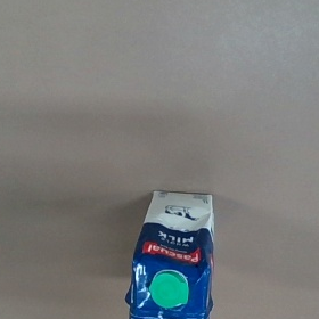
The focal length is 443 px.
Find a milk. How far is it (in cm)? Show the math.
Location: (171, 268)
Endpoints: (132, 262), (211, 267)
Size in the image = sqrt((211 - 132)^2 + (267 - 262)^2) = 79 px
Physical size: about 7.1 cm
Depth = focal length * physical size / size in the image = 443 * 7.1 / 79 = 39.8 cm
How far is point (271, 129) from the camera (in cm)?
53.3
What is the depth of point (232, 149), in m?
0.543
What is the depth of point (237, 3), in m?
0.493
